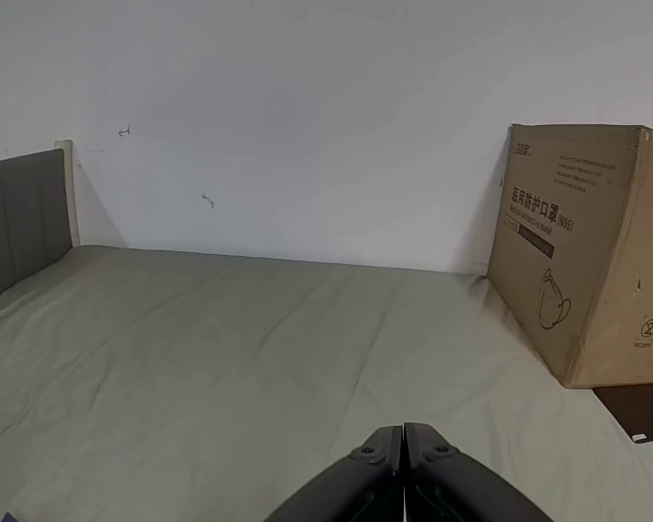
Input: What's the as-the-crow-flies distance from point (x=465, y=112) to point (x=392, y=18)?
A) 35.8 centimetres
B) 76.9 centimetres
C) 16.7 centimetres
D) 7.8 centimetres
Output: A
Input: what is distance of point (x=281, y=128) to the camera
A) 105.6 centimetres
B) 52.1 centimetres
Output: A
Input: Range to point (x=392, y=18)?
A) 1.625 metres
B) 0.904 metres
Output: B
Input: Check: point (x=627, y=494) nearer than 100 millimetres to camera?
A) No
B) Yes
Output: A
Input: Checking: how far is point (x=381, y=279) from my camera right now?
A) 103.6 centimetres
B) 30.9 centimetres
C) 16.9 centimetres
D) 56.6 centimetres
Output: A
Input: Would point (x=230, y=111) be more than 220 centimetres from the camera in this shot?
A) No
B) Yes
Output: A
